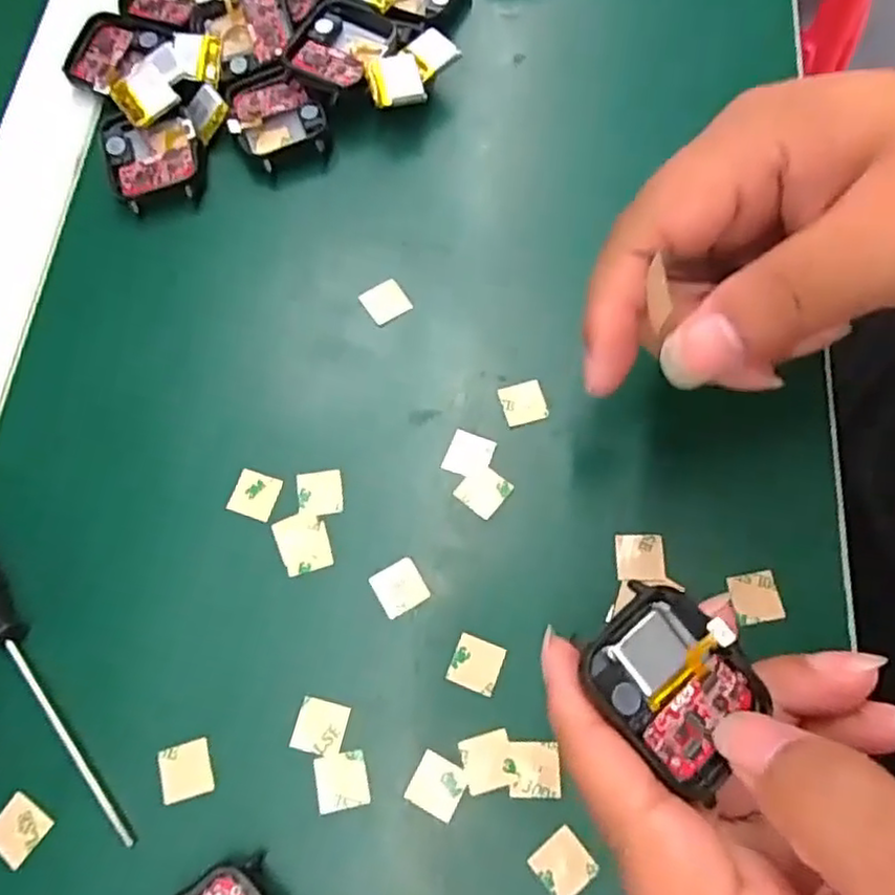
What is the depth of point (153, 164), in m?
0.280
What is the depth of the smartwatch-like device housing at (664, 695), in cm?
17.5
